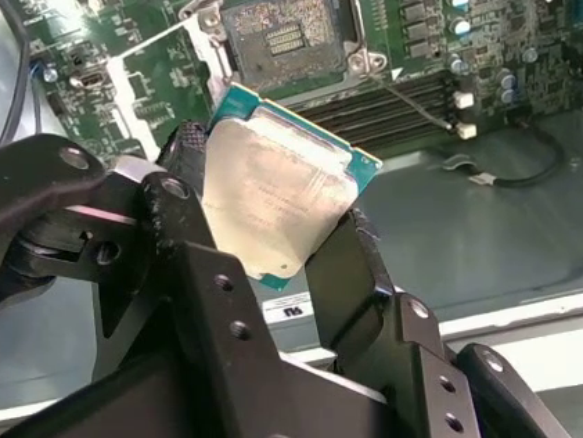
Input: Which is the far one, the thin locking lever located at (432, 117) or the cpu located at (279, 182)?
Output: the thin locking lever
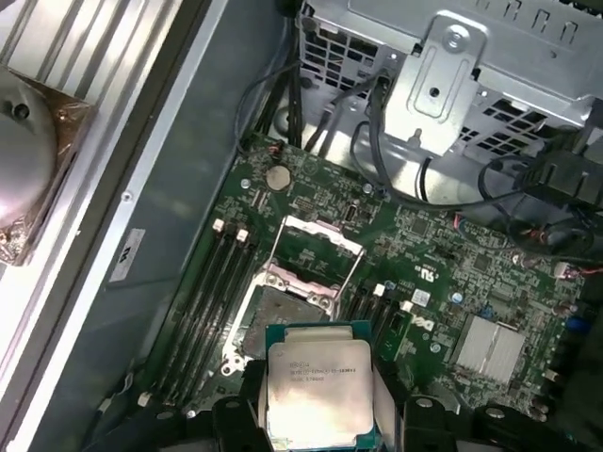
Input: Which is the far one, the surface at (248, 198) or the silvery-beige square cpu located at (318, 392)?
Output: the surface at (248, 198)
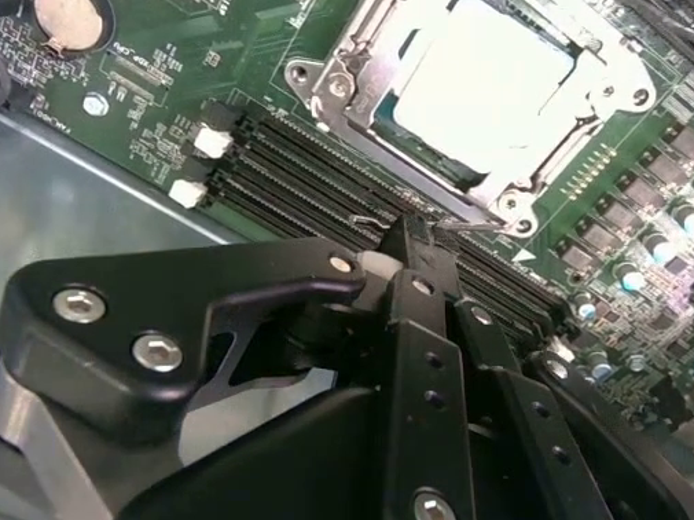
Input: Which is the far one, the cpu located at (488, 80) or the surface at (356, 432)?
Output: the cpu located at (488, 80)
